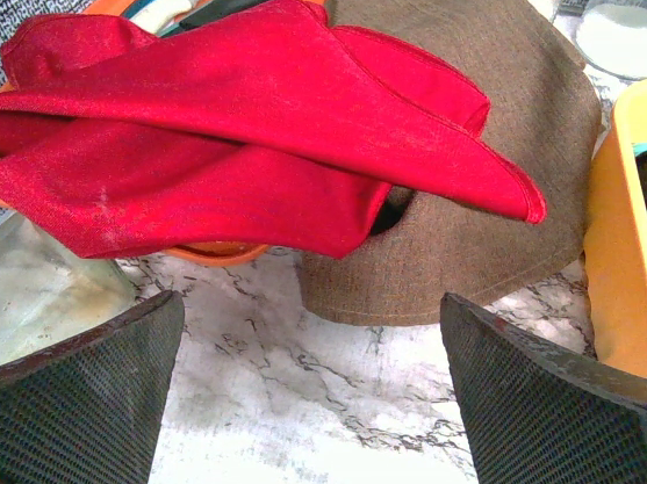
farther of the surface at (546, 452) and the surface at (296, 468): the surface at (296, 468)
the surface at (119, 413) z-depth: 10 cm
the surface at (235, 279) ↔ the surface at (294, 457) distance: 9 cm
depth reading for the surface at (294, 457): 19 cm
